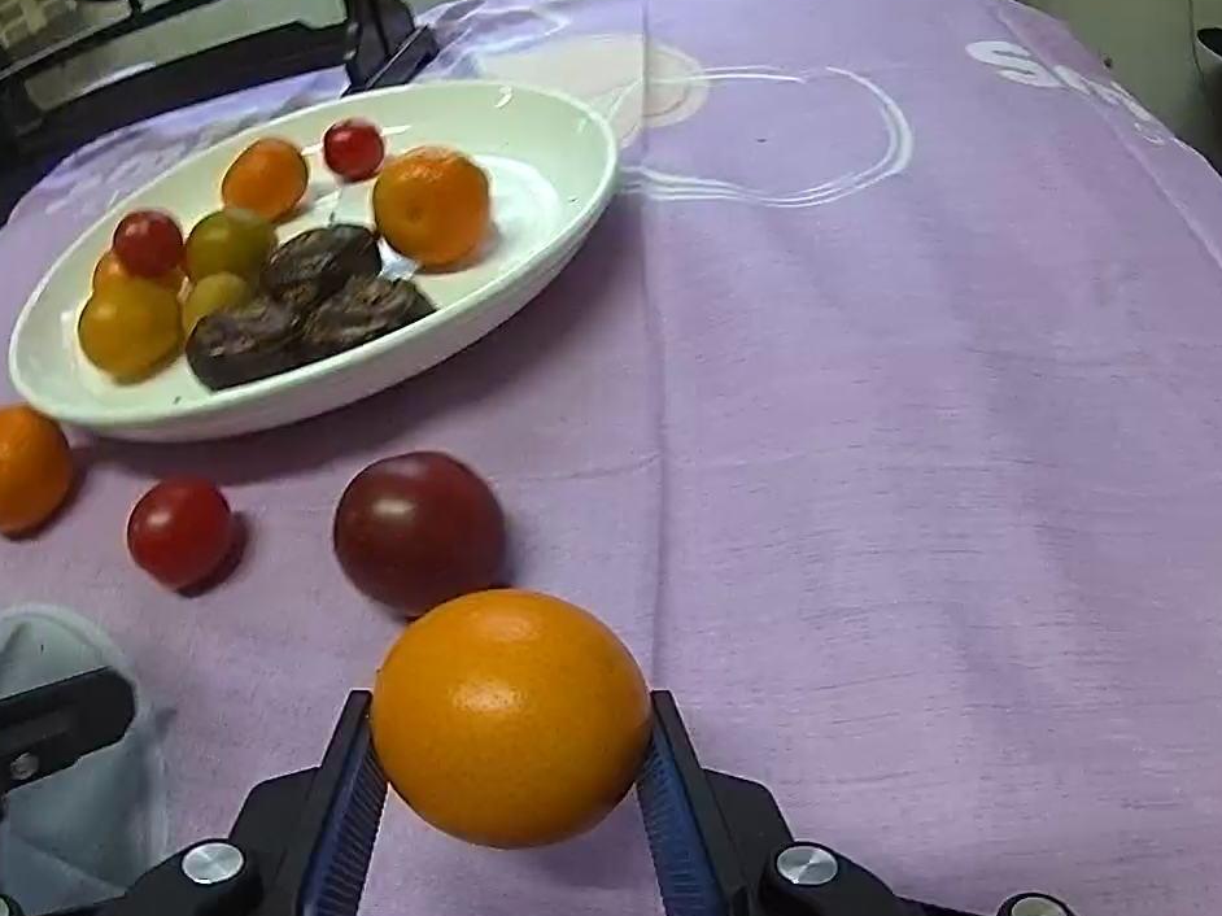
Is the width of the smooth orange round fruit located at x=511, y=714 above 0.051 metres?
no
